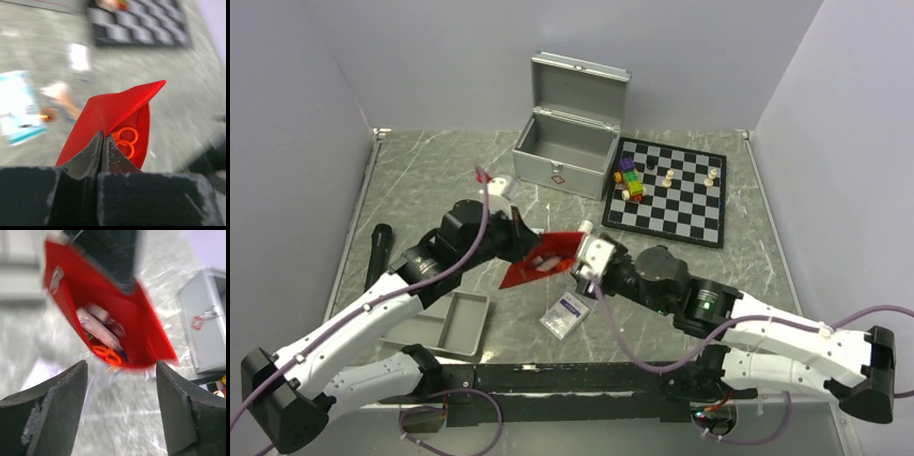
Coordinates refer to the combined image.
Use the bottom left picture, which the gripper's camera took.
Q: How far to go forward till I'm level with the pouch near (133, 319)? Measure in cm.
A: 8.0 cm
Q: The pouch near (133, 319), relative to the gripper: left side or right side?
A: Right
